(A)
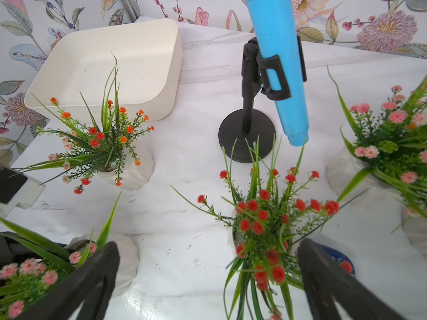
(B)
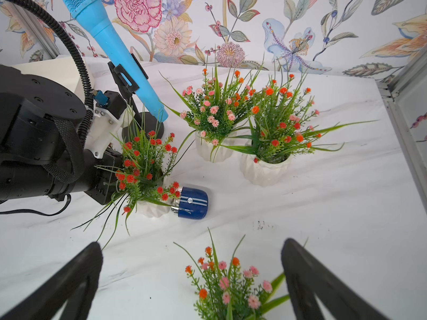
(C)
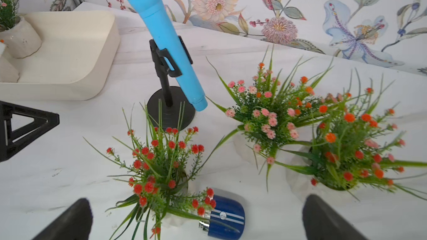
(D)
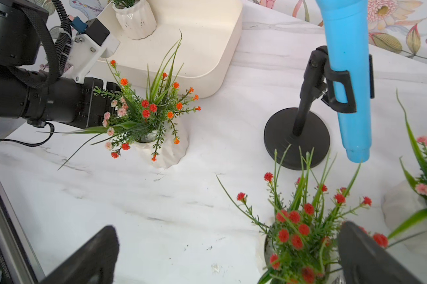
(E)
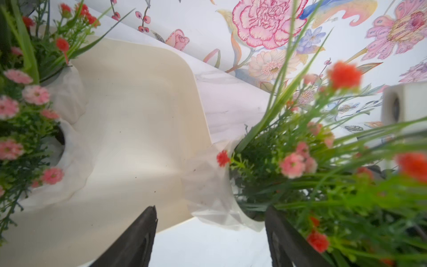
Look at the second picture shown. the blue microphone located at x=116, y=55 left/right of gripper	left
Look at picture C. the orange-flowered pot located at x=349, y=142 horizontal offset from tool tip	right: 7 inches
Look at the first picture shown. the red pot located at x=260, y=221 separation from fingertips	3 inches
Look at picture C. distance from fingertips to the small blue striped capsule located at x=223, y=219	11 inches
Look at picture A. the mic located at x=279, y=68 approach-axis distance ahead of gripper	5 inches
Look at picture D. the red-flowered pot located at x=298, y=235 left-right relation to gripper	right
